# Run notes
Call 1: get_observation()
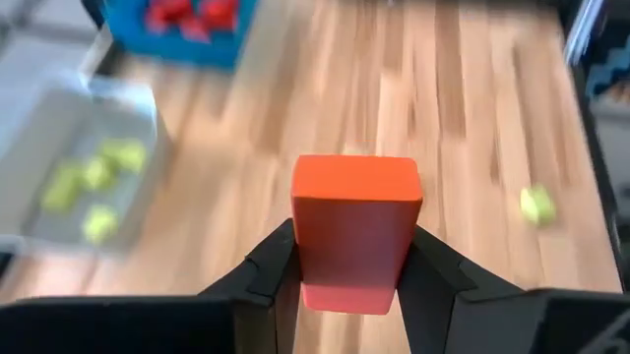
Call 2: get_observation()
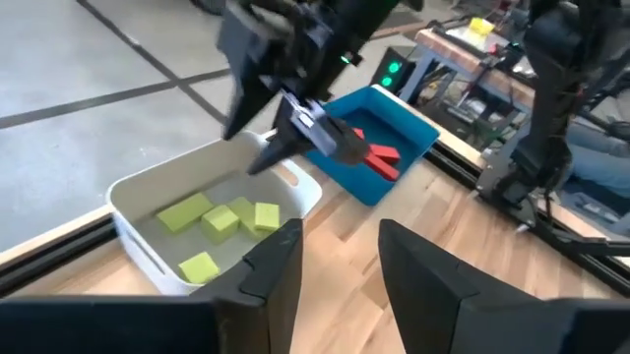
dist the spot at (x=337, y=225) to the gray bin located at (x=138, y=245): 0.260 m
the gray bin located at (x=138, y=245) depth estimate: 0.287 m
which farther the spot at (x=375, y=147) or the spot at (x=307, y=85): the spot at (x=375, y=147)
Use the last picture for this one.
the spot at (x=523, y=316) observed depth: 0.043 m
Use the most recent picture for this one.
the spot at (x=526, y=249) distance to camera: 0.573 m
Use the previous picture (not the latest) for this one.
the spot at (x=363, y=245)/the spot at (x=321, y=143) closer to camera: the spot at (x=363, y=245)
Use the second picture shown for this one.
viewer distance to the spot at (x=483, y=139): 2.506 m
